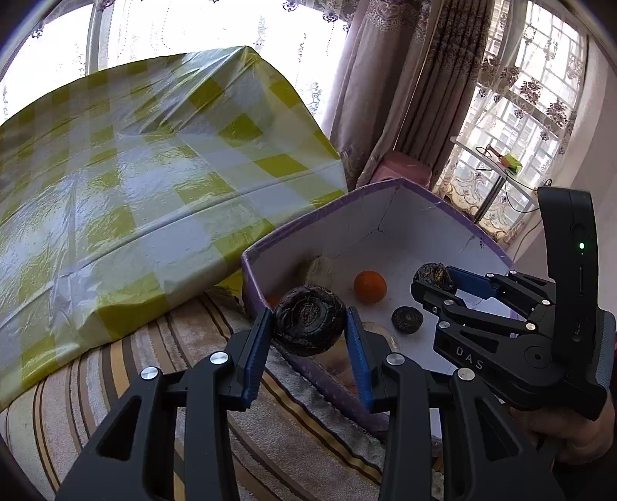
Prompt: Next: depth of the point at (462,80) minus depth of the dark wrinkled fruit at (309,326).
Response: The point at (462,80) is more remote from the camera than the dark wrinkled fruit at (309,326) by 75.5 cm.

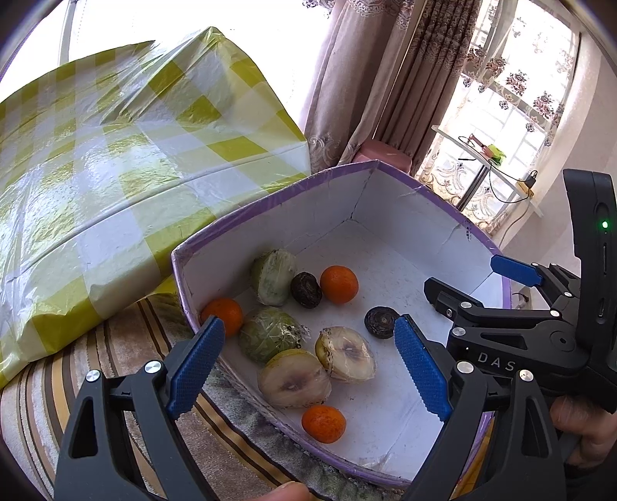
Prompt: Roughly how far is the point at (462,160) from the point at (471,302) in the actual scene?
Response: The distance of the point at (462,160) from the point at (471,302) is about 171.7 cm.

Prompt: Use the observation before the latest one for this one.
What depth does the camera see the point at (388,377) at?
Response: Relative to the camera, the point at (388,377) sits at a depth of 7.1 cm.

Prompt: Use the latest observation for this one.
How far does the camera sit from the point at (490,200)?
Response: The distance between the lens and the point at (490,200) is 134.6 cm.

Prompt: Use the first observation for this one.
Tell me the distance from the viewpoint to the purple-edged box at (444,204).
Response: From the look of it, the purple-edged box at (444,204) is 33.4 cm from the camera.

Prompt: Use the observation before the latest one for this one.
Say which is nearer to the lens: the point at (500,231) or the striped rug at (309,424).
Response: Of the point at (500,231) and the striped rug at (309,424), the camera is closer to the striped rug at (309,424).

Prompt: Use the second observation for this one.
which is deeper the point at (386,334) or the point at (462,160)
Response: Seen from the camera, of the point at (386,334) and the point at (462,160) the further one is the point at (462,160).

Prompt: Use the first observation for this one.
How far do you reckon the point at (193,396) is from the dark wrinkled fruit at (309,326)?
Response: As the crow flies, the point at (193,396) to the dark wrinkled fruit at (309,326) is 6.8 cm.

